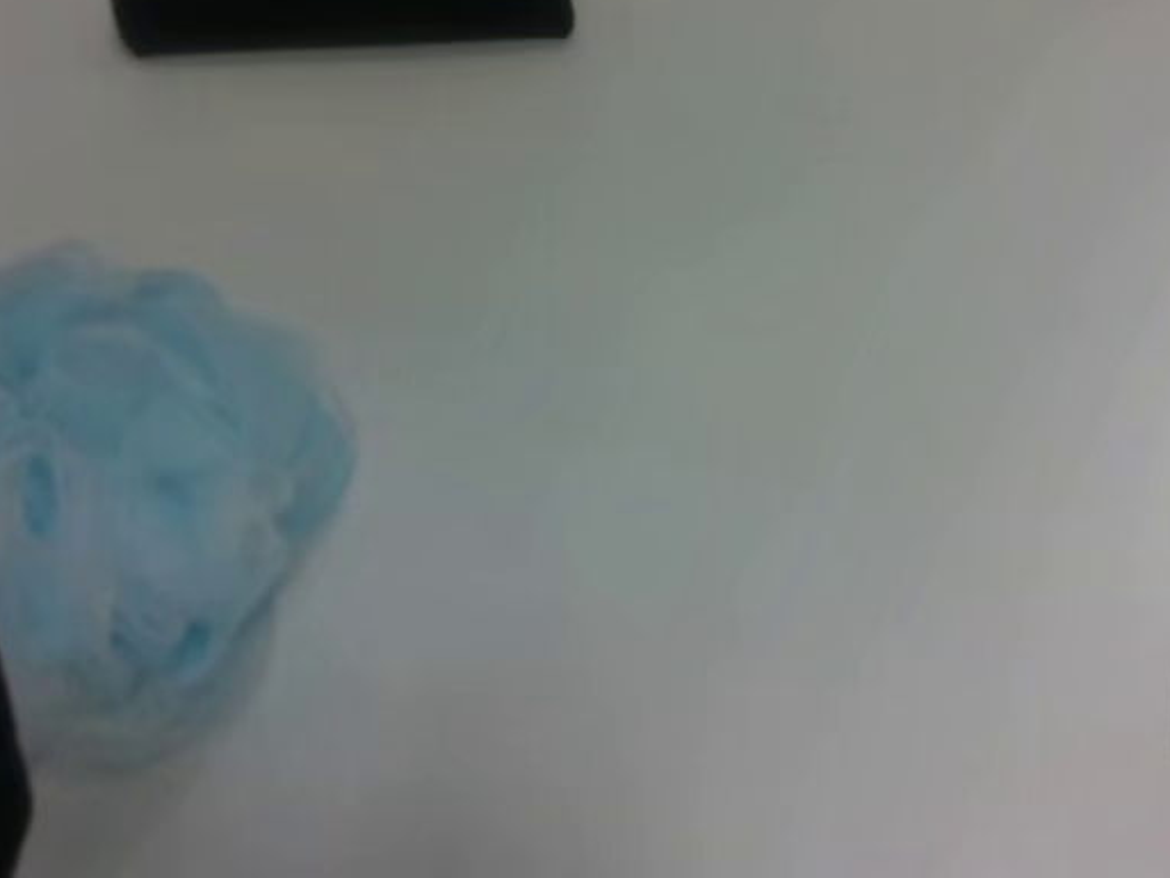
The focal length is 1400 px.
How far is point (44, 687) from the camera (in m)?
0.310
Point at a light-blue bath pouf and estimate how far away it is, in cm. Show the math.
Pixel: (151, 450)
Endpoints: (148, 272), (148, 760)
Apparent span = 760 - 272 = 488 px
True span ≈ 12.2 cm
Depth = focal length × true span / apparent span = 1400 × 12.2 / 488 = 35.0 cm
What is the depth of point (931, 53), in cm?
51.9
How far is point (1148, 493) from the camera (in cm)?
41.4
